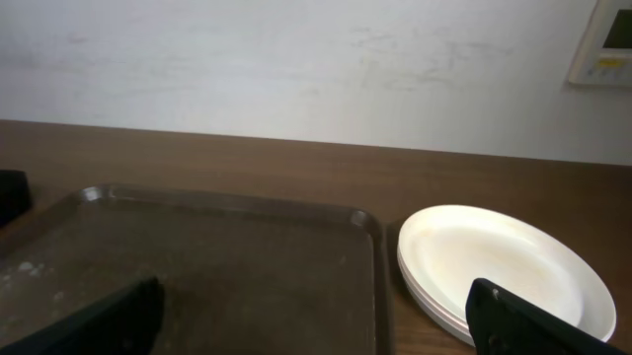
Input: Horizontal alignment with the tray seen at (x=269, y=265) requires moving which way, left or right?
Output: left
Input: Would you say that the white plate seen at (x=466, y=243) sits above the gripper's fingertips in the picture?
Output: Yes.
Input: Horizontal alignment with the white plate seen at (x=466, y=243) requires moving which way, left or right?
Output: right
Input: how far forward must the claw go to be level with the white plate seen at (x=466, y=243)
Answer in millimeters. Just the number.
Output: 230
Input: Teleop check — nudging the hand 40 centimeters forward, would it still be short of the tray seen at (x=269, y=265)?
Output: No.
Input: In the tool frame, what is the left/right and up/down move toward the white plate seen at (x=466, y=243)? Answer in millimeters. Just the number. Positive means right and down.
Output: (174, 151)
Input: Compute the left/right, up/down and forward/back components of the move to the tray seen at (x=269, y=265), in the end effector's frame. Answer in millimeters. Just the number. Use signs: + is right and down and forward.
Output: (-48, 156, 197)
